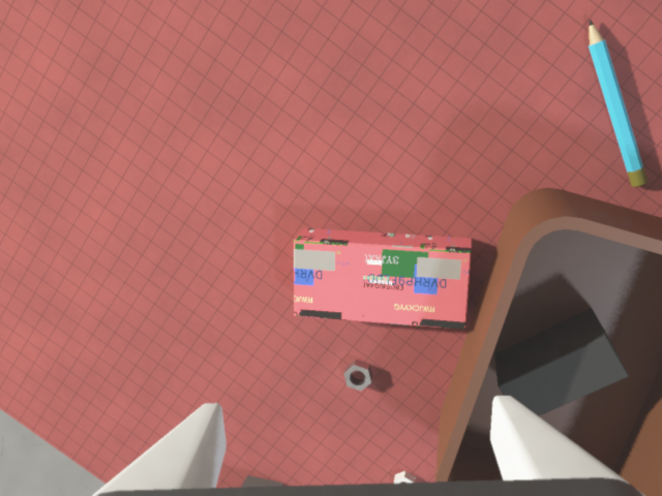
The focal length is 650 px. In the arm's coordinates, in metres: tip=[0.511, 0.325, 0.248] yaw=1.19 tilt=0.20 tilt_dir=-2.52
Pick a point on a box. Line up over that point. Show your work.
Box: pixel (382, 277)
Where the gripper would land: (428, 188)
Offset right in the image ≈ -0.028 m
Offset up in the image ≈ -0.056 m
Image right, in the arm's axes = (cos(yaw), sin(yaw)) = (cos(1.19), sin(1.19)) = (0.372, 0.928)
Image up, in the arm's axes = (-sin(yaw), cos(yaw)) = (-0.928, 0.372)
Move = offset right × image right + offset up × image up = -0.028 × (0.372, 0.928) + (-0.056) × (-0.928, 0.372) = (0.042, -0.047) m
Target = tip + move = (0.511, 0.325) + (0.042, -0.047) = (0.553, 0.278) m
Length of the move = √(0.042² + (-0.047)²) = 0.063 m
Lined up already (within 0.02 m)? 0.063 ≥ 0.02, so no
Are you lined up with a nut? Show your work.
Nut: pixel (355, 381)
Where the gripper would land: (428, 188)
Offset right in the image ≈ -0.055 m
Offset up in the image ≈ -0.150 m
Image right, in the arm's axes = (cos(yaw), sin(yaw)) = (cos(1.19), sin(1.19)) = (0.372, 0.928)
Image up, in the arm's axes = (-sin(yaw), cos(yaw)) = (-0.928, 0.372)
Move = offset right × image right + offset up × image up = -0.055 × (0.372, 0.928) + (-0.150) × (-0.928, 0.372) = (0.119, -0.107) m
Target = tip + move = (0.511, 0.325) + (0.119, -0.107) = (0.630, 0.218) m
Length of the move = √(0.119² + (-0.107)²) = 0.160 m
Lined up (within 0.02 m)? 0.160 ≥ 0.02, so no
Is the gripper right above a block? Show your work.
Block: pixel (560, 364)
Where the gripper would land: (428, 188)
Offset right in the image ≈ 0.088 m
Offset up in the image ≈ -0.105 m
Image right, in the arm's axes = (cos(yaw), sin(yaw)) = (cos(1.19), sin(1.19)) = (0.372, 0.928)
Image up, in the arm's axes = (-sin(yaw), cos(yaw)) = (-0.928, 0.372)
Move = offset right × image right + offset up × image up = 0.088 × (0.372, 0.928) + (-0.105) × (-0.928, 0.372) = (0.130, 0.043) m
Target = tip + move = (0.511, 0.325) + (0.130, 0.043) = (0.641, 0.368) m
Length of the move = √(0.130² + 0.043²) = 0.137 m
Lined up (within 0.02 m)? 0.137 ≥ 0.02, so no
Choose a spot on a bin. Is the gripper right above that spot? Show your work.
Bin: pixel (645, 317)
Where the gripper would land: (428, 188)
Offset right in the image ≈ 0.152 m
Offset up in the image ≈ -0.090 m
Image right, in the arm's axes = (cos(yaw), sin(yaw)) = (cos(1.19), sin(1.19)) = (0.372, 0.928)
Image up, in the arm's axes = (-sin(yaw), cos(yaw)) = (-0.928, 0.372)
Move = offset right × image right + offset up × image up = 0.152 × (0.372, 0.928) + (-0.090) × (-0.928, 0.372) = (0.140, 0.108) m
Target = tip + move = (0.511, 0.325) + (0.140, 0.108) = (0.651, 0.433) m
Length of the move = √(0.140² + 0.108²) = 0.177 m
Lined up (within 0.02 m)? 0.177 ≥ 0.02, so no
